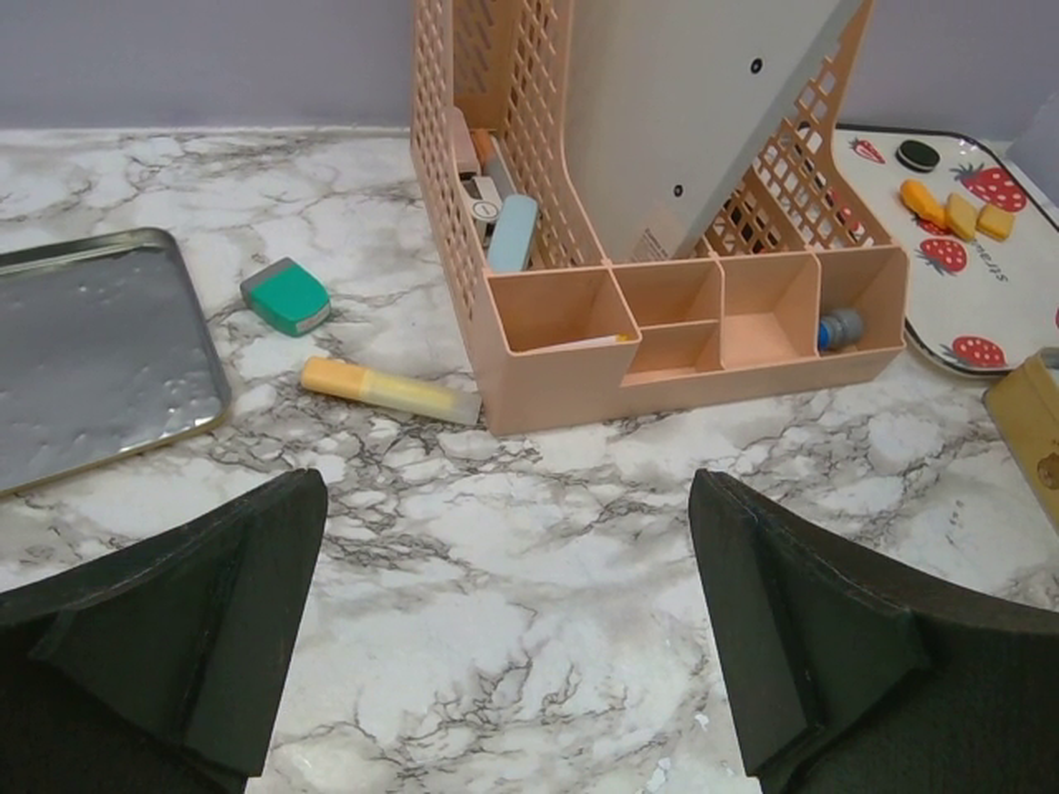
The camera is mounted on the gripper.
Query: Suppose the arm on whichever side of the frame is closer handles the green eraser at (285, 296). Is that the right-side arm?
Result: no
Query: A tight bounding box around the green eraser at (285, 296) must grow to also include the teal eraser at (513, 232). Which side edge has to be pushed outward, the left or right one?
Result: right
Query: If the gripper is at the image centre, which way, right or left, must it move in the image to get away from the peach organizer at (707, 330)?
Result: left
